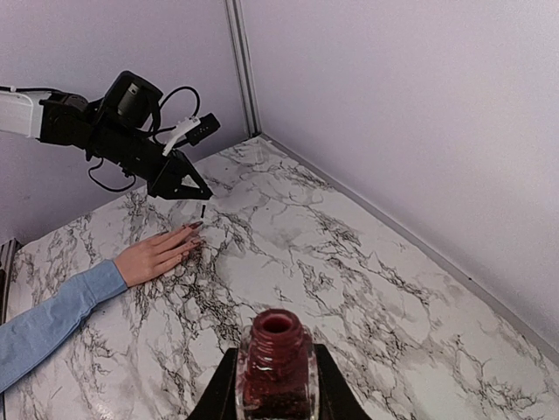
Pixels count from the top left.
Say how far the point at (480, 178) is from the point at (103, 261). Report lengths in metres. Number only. 0.593
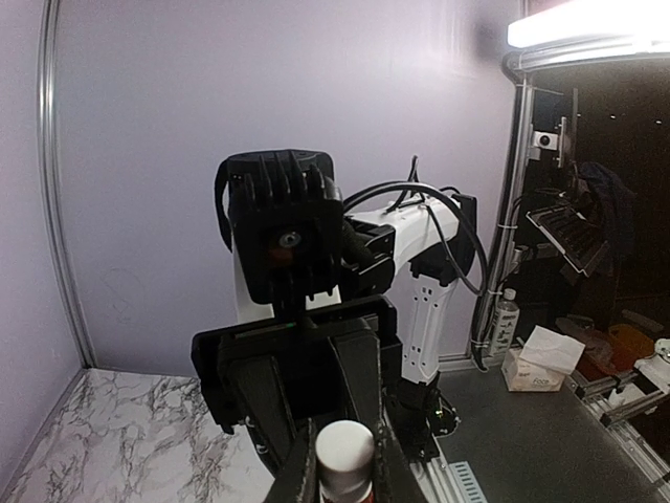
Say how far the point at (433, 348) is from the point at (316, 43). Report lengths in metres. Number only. 0.581
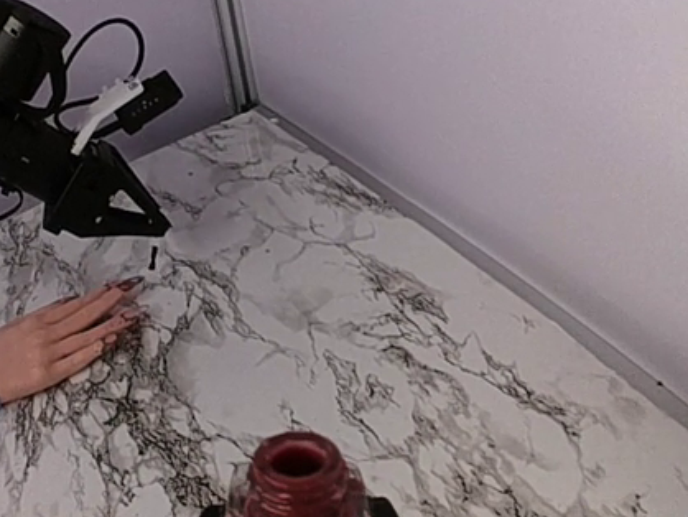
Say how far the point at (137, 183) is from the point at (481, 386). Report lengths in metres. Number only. 0.313
